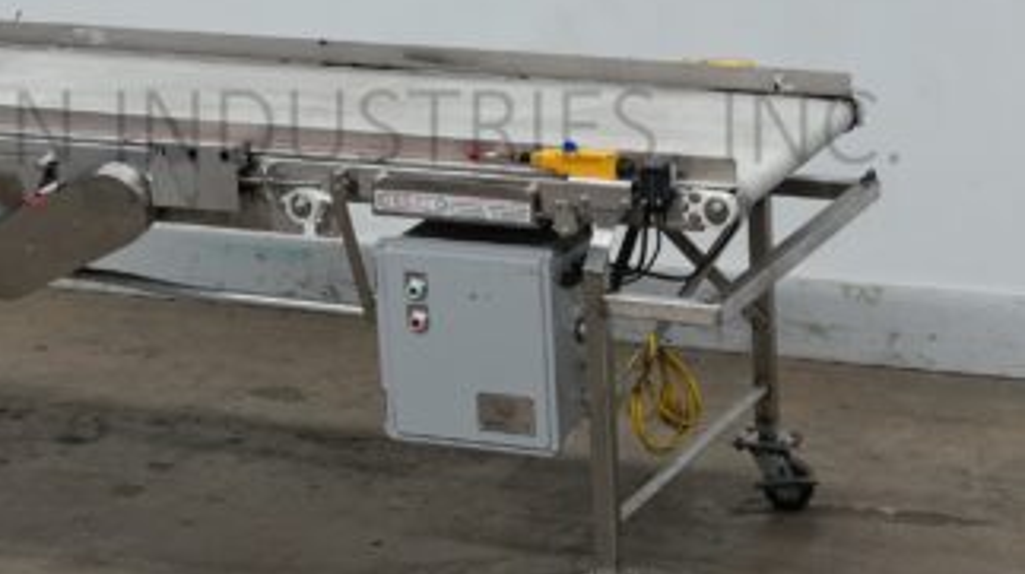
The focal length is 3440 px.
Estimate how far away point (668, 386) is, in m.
6.100
